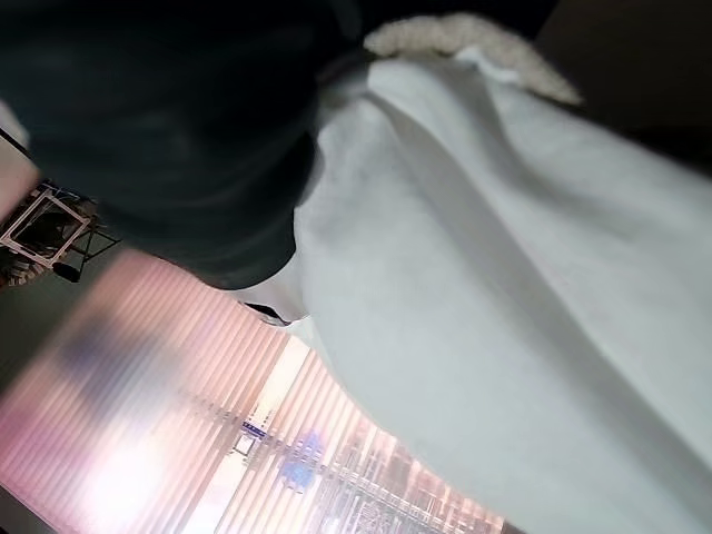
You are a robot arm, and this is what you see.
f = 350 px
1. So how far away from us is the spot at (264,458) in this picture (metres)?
1.43
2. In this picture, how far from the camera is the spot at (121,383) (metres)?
1.61
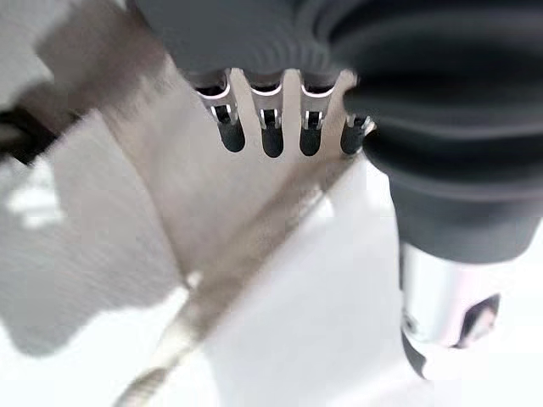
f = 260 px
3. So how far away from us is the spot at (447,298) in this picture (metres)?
0.10
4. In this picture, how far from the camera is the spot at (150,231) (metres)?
0.27
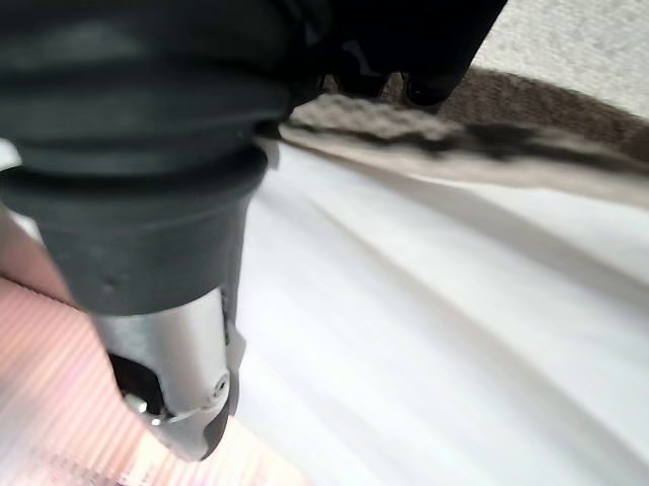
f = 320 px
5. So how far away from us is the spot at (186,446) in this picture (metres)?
0.24
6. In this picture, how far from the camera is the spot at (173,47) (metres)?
0.11
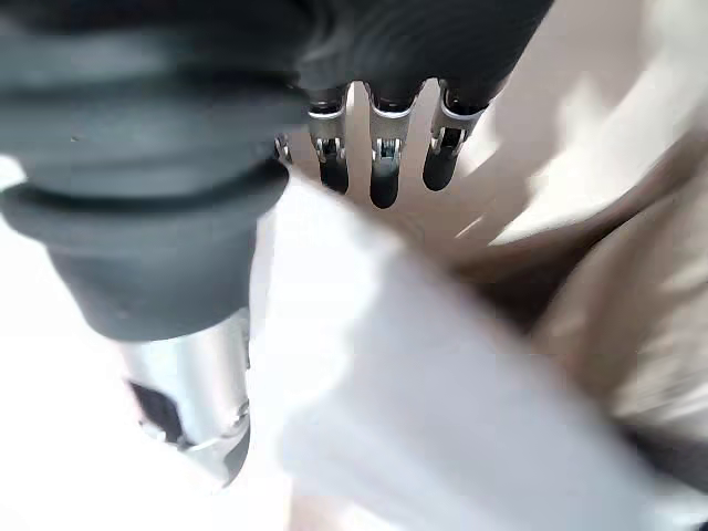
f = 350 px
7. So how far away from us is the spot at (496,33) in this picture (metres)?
0.07
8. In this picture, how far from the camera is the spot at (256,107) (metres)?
0.06
